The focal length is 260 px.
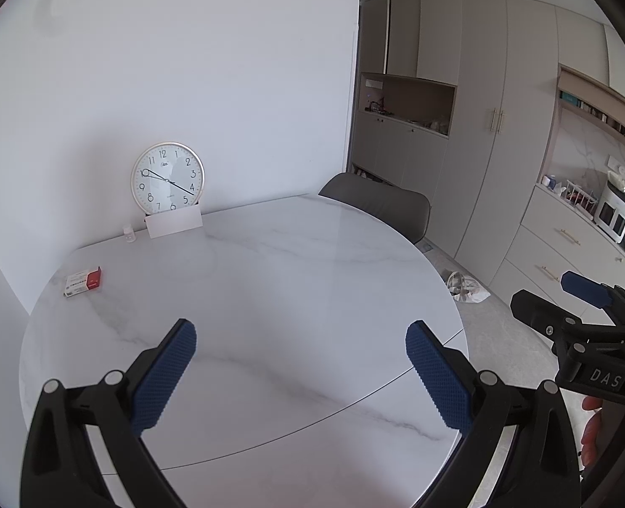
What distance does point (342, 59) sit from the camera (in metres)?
0.807

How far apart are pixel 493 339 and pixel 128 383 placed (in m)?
1.900

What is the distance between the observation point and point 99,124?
0.511 metres

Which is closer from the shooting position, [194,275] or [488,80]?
[194,275]

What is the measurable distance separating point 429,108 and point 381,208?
166.3 centimetres

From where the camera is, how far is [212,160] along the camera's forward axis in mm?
799

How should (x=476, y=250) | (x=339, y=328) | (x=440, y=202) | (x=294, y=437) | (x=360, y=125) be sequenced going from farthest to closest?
(x=360, y=125)
(x=440, y=202)
(x=476, y=250)
(x=339, y=328)
(x=294, y=437)

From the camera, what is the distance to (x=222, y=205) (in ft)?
3.001

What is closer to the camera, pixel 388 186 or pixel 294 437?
pixel 294 437

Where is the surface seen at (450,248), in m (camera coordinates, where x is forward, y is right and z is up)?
(2.004, 1.179, 0.045)

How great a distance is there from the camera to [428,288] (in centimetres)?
65.6

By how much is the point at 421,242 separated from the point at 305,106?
1.746 meters

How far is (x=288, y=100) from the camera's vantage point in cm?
81.6

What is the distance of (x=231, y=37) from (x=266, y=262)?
0.726 metres

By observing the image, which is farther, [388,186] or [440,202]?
[440,202]

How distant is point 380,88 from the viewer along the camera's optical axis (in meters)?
2.401

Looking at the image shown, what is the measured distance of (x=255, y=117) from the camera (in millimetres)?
791

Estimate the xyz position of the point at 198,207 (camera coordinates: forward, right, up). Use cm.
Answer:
(77.9, -37.0, 15.1)

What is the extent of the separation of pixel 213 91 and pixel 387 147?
205.5 cm

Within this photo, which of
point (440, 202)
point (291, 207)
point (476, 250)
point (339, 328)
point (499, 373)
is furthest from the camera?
point (440, 202)

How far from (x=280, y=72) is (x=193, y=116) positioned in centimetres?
33.3

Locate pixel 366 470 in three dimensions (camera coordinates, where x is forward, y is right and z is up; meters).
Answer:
(0.301, 0.092, -0.345)

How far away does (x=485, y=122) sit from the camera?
4.515 ft
